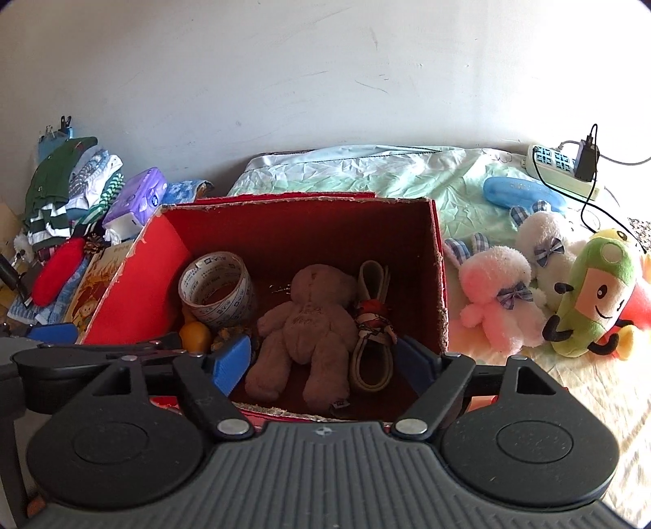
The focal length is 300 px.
Please report the distance between the lens and the power strip at <561, 167>.
A. 414 millimetres B. 795 millimetres
A
I'd like the distance from the camera to the brown teddy bear at <309, 325>.
A. 283 millimetres B. 38 millimetres C. 145 millimetres D. 74 millimetres
A
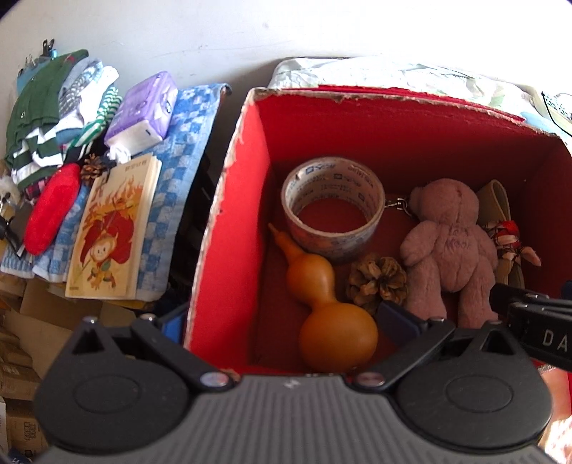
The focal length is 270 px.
Please report the distance between the lens and the purple tissue pack at <143, 111>.
A. 159 millimetres B. 78 millimetres C. 325 millimetres D. 38 millimetres
C
I'd like the distance from the camera to the red cardboard box at <243, 221>.
A. 114 millimetres B. 426 millimetres C. 177 millimetres D. 274 millimetres
C
